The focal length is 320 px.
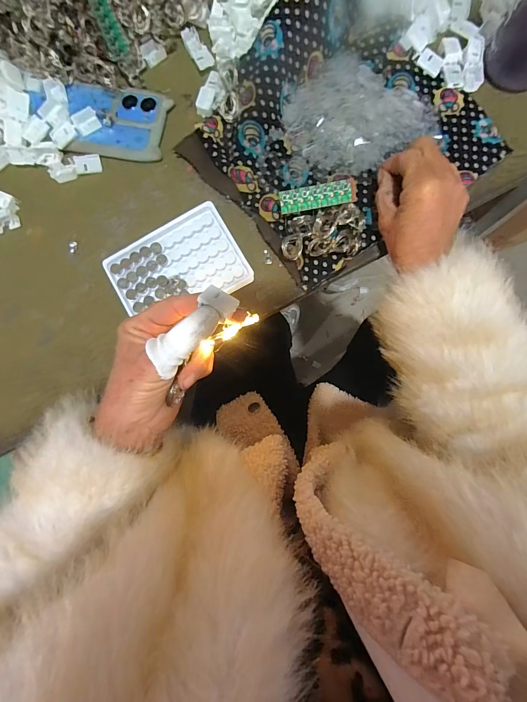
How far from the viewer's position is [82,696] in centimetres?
12.5

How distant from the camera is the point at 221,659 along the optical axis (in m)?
0.142

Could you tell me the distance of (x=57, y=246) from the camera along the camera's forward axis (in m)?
0.363

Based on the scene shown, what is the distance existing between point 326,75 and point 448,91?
134 mm

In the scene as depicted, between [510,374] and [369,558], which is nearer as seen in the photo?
[369,558]

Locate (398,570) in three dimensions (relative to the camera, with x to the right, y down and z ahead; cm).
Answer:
(6.4, 10.4, 15.3)

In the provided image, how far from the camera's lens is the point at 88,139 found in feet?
1.190

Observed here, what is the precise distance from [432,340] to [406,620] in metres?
0.219

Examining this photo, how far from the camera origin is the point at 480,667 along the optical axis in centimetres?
11.8

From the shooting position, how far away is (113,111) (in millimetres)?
361

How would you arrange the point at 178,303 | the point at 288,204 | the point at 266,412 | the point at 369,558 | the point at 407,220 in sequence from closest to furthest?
the point at 369,558, the point at 178,303, the point at 407,220, the point at 288,204, the point at 266,412

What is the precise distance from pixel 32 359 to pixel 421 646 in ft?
1.306

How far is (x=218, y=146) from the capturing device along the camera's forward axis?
35.7 centimetres

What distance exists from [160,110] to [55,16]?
126mm

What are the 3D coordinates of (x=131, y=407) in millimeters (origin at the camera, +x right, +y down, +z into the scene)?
(-98, 42, 239)

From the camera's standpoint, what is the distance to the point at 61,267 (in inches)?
14.25

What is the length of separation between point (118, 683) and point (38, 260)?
383 mm

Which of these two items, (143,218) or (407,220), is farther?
(143,218)

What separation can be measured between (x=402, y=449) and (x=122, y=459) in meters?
0.220

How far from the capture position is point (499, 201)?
0.846 meters

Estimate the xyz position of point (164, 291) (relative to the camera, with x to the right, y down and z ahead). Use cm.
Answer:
(-10.0, -6.0, 32.6)

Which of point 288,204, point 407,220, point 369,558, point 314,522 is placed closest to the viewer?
point 369,558
